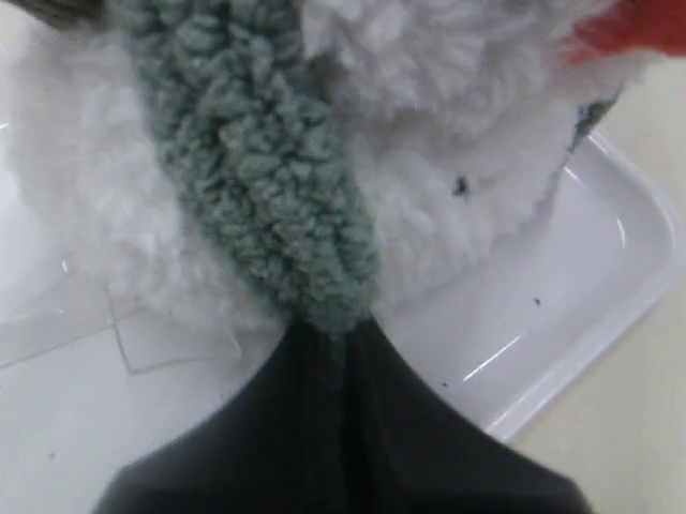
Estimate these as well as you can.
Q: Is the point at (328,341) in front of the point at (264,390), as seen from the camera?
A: nope
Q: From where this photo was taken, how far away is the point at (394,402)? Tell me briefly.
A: Estimated at 78 mm.
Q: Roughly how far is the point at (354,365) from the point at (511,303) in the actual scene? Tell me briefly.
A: approx 99 mm
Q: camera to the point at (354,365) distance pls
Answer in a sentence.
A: Its depth is about 91 mm.
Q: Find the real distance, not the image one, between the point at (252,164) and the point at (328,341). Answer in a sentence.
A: It's about 36 mm.
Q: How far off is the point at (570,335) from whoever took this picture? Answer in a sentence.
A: The point at (570,335) sits about 172 mm away.
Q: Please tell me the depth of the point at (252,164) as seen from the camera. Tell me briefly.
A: 91 mm, roughly.
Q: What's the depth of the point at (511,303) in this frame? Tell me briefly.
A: Approximately 174 mm.
